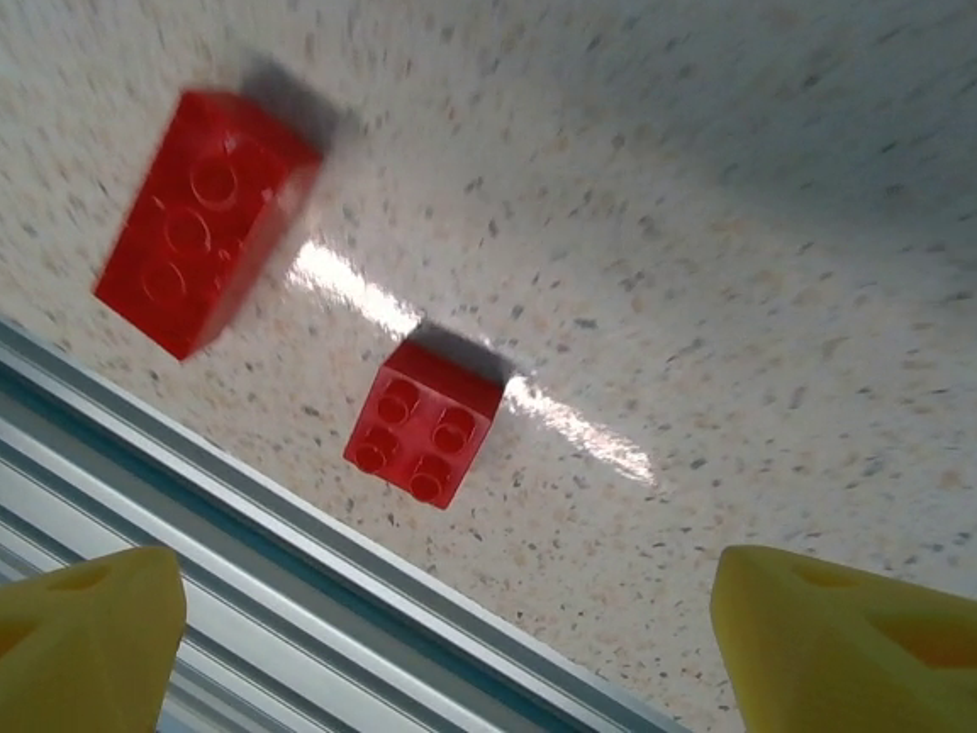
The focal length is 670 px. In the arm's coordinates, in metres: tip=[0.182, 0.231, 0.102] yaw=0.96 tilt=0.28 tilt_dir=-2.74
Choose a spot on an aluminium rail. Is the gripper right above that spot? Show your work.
Aluminium rail: pixel (146, 428)
Where the gripper would land: (527, 359)
Error right in the picture ≈ -0.127 m
Error up in the picture ≈ -0.036 m
Picture right, in the arm's axes = (cos(yaw), sin(yaw)) = (cos(0.96), sin(0.96)) = (0.574, 0.819)
Picture up, in the arm's axes = (-sin(yaw), cos(yaw)) = (-0.819, 0.574)
Move = error right · picture right + error up · picture up = -0.127 · (0.574, 0.819) + (-0.036) · (-0.819, 0.574) = (-0.043, -0.125) m
Target = tip + move = (0.182, 0.231) + (-0.043, -0.125) = (0.139, 0.106) m
Length of the move = √((-0.043)² + (-0.125)²) = 0.132 m
Lined up (within 0.02 m)? 0.132 ≥ 0.02, so no
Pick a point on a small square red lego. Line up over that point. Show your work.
Small square red lego: pixel (423, 423)
Where the gripper would land: (527, 359)
Error right in the picture ≈ -0.024 m
Error up in the picture ≈ -0.013 m
Picture right, in the arm's axes = (cos(yaw), sin(yaw)) = (cos(0.96), sin(0.96)) = (0.574, 0.819)
Picture up, in the arm's axes = (-sin(yaw), cos(yaw)) = (-0.819, 0.574)
Move = error right · picture right + error up · picture up = -0.024 · (0.574, 0.819) + (-0.013) · (-0.819, 0.574) = (-0.003, -0.027) m
Target = tip + move = (0.182, 0.231) + (-0.003, -0.027) = (0.179, 0.204) m
Length of the move = √((-0.003)² + (-0.027)²) = 0.027 m
Already lined up (within 0.02 m)? 0.027 ≥ 0.02, so no
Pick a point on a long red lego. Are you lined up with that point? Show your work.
Long red lego: pixel (207, 221)
Where the gripper would land: (527, 359)
Error right in the picture ≈ -0.077 m
Error up in the picture ≈ 0.038 m
Picture right, in the arm's axes = (cos(yaw), sin(yaw)) = (cos(0.96), sin(0.96)) = (0.574, 0.819)
Picture up, in the arm's axes = (-sin(yaw), cos(yaw)) = (-0.819, 0.574)
Move = error right · picture right + error up · picture up = -0.077 · (0.574, 0.819) + 0.038 · (-0.819, 0.574) = (-0.075, -0.041) m
Target = tip + move = (0.182, 0.231) + (-0.075, -0.041) = (0.107, 0.190) m
Length of the move = √((-0.075)² + (-0.041)²) = 0.085 m
Lined up (within 0.02 m)? 0.085 ≥ 0.02, so no
